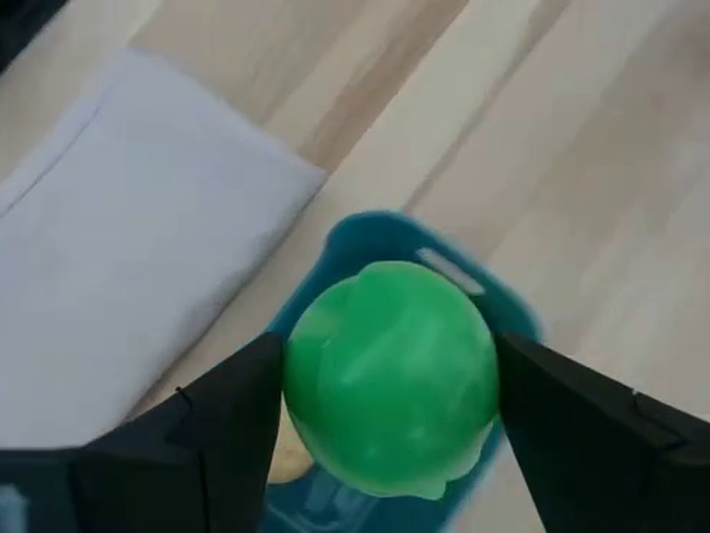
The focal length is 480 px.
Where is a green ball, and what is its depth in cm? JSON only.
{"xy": [389, 379], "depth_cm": 7.6}
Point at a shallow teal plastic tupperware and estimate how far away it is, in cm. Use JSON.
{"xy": [314, 505], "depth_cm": 22.5}
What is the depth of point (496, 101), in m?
0.265
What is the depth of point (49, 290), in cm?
22.4
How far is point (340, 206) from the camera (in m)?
0.251
